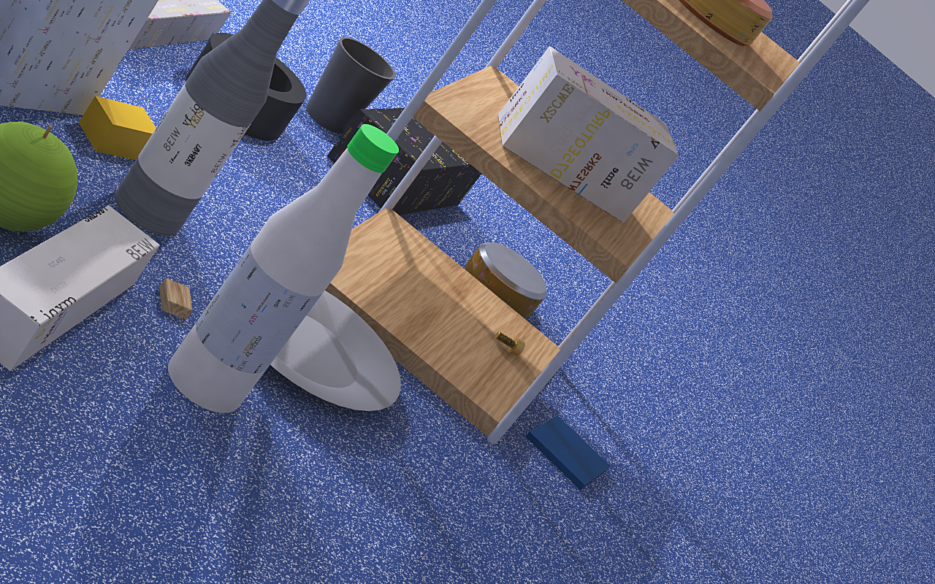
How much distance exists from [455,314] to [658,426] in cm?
27.2

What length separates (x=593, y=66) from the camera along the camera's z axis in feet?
8.384

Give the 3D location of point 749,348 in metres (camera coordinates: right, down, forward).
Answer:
(0.358, 0.072, 1.886)

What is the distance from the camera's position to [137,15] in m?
1.232

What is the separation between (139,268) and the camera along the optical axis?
1.092 m

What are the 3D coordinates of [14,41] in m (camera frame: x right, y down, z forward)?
(-0.361, -0.199, 1.184)

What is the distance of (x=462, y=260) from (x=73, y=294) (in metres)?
0.615

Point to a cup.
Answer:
(348, 85)

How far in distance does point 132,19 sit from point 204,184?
0.161m

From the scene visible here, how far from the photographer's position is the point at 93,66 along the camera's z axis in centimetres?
124.2

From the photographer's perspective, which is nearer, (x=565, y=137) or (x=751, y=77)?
(x=751, y=77)

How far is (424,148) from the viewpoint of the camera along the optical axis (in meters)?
1.536

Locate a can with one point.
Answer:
(508, 277)

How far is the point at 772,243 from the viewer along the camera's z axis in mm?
2363

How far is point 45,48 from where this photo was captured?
1190 mm

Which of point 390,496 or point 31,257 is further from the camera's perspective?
point 390,496

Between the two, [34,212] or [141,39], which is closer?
[34,212]

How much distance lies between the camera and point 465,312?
140.1 cm

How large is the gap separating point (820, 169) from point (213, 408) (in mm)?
2233
